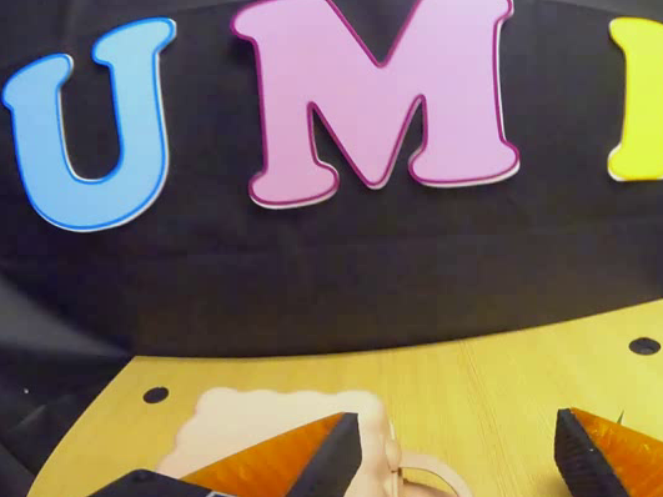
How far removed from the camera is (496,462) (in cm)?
37.1

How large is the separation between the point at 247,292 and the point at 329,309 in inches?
5.09

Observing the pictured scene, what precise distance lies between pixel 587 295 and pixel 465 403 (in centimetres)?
28.8

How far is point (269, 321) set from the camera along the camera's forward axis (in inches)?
24.97

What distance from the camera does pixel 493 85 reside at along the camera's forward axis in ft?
1.381

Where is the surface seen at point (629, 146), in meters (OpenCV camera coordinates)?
(0.406, -0.165, 0.424)

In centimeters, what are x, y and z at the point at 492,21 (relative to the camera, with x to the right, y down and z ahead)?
(17.4, -31.7, 38.5)

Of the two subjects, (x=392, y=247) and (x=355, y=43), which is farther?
(x=392, y=247)

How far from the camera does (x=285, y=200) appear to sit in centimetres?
52.4

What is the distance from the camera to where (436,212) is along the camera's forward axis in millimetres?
513

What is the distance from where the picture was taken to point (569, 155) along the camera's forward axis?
446 millimetres

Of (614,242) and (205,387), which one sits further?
(205,387)

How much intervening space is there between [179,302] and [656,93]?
83.1cm

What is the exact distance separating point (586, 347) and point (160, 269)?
693 millimetres

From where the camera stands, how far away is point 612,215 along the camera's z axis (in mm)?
475

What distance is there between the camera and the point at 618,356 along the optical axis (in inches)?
18.65

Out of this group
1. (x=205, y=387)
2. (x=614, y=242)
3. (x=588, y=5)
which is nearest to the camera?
(x=588, y=5)

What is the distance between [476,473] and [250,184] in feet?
1.593

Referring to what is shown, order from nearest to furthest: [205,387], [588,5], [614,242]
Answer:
[588,5], [614,242], [205,387]

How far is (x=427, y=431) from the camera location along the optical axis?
1.475 feet

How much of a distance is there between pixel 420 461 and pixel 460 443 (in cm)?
12.0

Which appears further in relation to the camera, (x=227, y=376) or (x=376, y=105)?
(x=227, y=376)

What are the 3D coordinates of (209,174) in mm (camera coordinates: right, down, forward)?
(-171, -109, 520)
